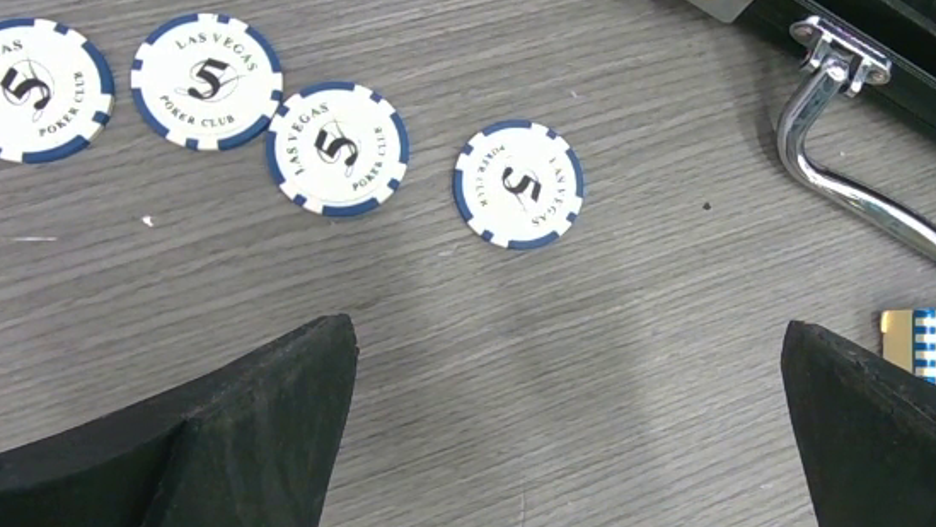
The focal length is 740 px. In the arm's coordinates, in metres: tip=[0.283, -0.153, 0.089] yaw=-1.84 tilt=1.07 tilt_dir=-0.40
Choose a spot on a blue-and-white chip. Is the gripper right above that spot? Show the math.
Blue-and-white chip: at (205, 79)
Where the gripper would land: (510, 351)
Error right in the image ≈ -0.090 m
Error up in the image ≈ 0.075 m
Image right, in the arm's axes = (cos(yaw), sin(yaw)) = (cos(-1.84), sin(-1.84)) = (-0.266, -0.964)
Image up, in the arm's axes = (-sin(yaw), cos(yaw)) = (0.964, -0.266)
Move = error right · image right + error up · image up = -0.090 · (-0.266, -0.964) + 0.075 · (0.964, -0.266) = (0.096, 0.067) m
Target = tip + move = (0.283, -0.153) + (0.096, 0.067) = (0.379, -0.086) m
Length of the move = √(0.096² + 0.067²) = 0.117 m
Lined up (within 0.02 m)? 0.117 ≥ 0.02, so no
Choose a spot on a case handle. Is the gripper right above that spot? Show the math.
Case handle: at (848, 65)
Where the gripper would land: (510, 351)
Error right in the image ≈ 0.099 m
Error up in the image ≈ 0.086 m
Image right, in the arm's axes = (cos(yaw), sin(yaw)) = (cos(-1.84), sin(-1.84)) = (-0.266, -0.964)
Image up, in the arm's axes = (-sin(yaw), cos(yaw)) = (0.964, -0.266)
Move = error right · image right + error up · image up = 0.099 · (-0.266, -0.964) + 0.086 · (0.964, -0.266) = (0.057, -0.118) m
Target = tip + move = (0.283, -0.153) + (0.057, -0.118) = (0.340, -0.271) m
Length of the move = √(0.057² + (-0.118)²) = 0.131 m
Lined up (within 0.02 m)? 0.131 ≥ 0.02, so no
